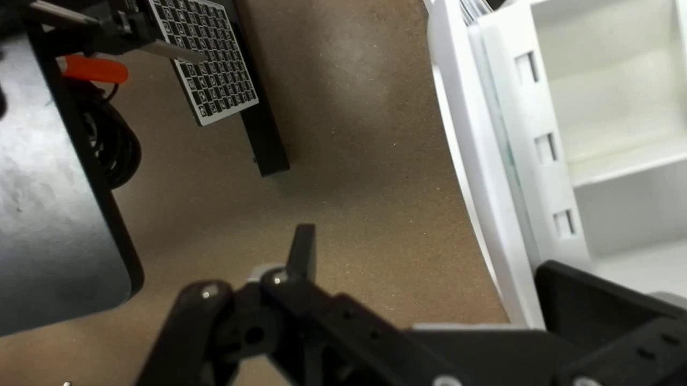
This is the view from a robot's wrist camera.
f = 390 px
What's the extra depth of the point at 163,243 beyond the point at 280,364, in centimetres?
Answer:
92.3 cm
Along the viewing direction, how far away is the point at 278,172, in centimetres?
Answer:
93.5 cm
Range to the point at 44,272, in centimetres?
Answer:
27.6 cm
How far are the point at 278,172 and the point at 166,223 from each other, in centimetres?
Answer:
34.3 cm
